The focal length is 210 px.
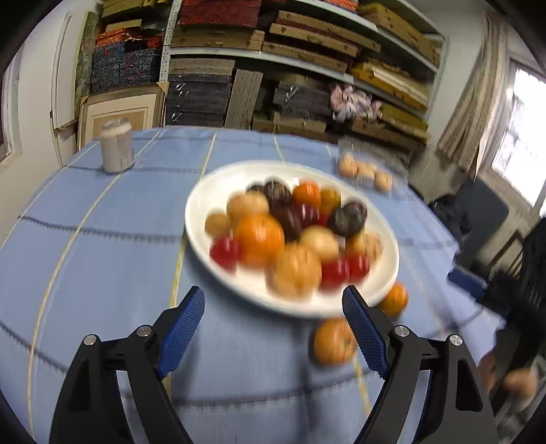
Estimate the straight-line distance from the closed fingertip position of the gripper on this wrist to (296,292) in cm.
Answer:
4.0

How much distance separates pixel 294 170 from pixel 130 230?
25.6cm

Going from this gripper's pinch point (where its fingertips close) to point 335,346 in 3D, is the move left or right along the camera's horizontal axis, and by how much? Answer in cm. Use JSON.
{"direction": "right", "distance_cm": 4.6}

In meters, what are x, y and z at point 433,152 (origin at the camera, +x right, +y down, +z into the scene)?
(1.252, -0.628, 1.208)

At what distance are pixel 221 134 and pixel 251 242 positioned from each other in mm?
414

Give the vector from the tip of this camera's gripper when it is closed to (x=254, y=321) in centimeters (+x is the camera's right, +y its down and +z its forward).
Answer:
(-1.7, 4.1, 3.7)

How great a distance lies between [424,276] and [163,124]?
140.5cm

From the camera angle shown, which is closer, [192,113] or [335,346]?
[335,346]

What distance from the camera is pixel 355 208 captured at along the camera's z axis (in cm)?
22.0

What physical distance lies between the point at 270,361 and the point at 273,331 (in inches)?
1.07

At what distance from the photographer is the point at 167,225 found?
0.226 metres

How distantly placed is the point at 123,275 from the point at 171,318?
131 mm

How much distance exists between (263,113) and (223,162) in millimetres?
1143

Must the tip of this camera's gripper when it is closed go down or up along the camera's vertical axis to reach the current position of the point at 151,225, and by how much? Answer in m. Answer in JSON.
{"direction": "up", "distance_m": 0.043}

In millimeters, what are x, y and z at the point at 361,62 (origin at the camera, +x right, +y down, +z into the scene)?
(582, -1135, 970)

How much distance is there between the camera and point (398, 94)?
1.011m

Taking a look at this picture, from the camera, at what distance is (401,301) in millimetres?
174

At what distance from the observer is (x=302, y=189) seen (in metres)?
0.255

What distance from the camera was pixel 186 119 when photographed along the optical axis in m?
1.079

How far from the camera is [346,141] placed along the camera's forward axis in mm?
438

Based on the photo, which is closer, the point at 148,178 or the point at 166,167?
the point at 148,178

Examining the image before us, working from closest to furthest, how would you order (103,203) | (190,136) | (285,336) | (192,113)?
1. (285,336)
2. (103,203)
3. (190,136)
4. (192,113)

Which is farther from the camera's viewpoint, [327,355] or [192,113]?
[192,113]

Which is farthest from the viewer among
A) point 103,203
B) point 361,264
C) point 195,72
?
point 195,72

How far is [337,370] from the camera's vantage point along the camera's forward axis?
146mm

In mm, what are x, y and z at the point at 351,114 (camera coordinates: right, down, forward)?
(476, -722, 1075)

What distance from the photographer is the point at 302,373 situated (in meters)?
0.140
